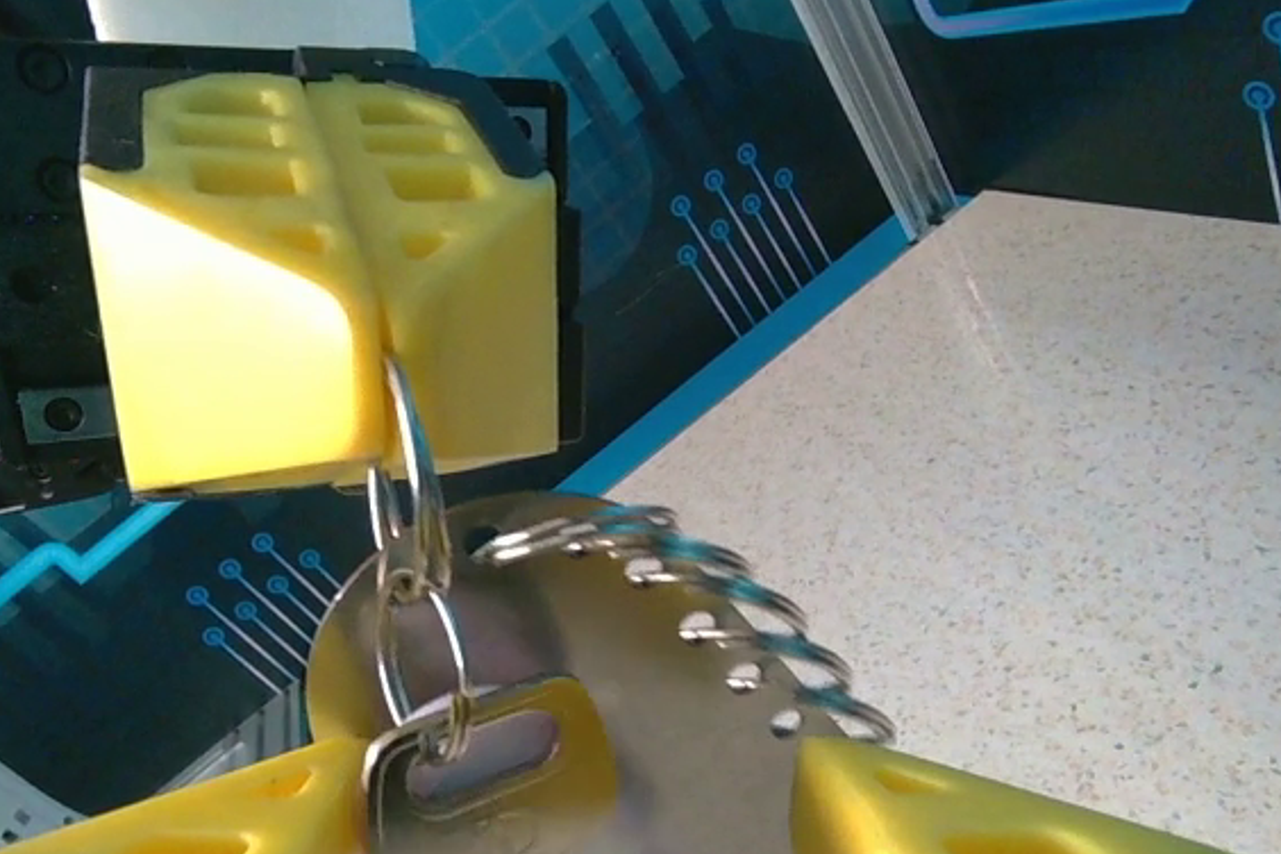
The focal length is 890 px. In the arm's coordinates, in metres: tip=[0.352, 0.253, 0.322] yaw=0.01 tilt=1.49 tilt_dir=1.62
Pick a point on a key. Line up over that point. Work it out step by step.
Key: at (482, 834)
Spot straight below the gripper: (586, 782)
Error right in the image ≈ -0.011 m
Error up in the image ≈ -0.004 m
Image right, in the arm's axes = (cos(yaw), sin(yaw)) = (cos(0.01), sin(0.01)) = (1.000, 0.010)
Image up, in the arm's axes = (-sin(yaw), cos(yaw)) = (-0.010, 1.000)
Move = error right × image right + error up × image up = -0.011 × (1.000, 0.010) + (-0.004) × (-0.010, 1.000) = (-0.011, -0.004) m
Target = tip + move = (0.352, 0.253) + (-0.011, -0.004) = (0.341, 0.249) m
Distance to move = √((-0.011)² + (-0.004)²) = 0.012 m
Lined up before the move (within 0.02 m)? 0.012 < 0.02, so yes
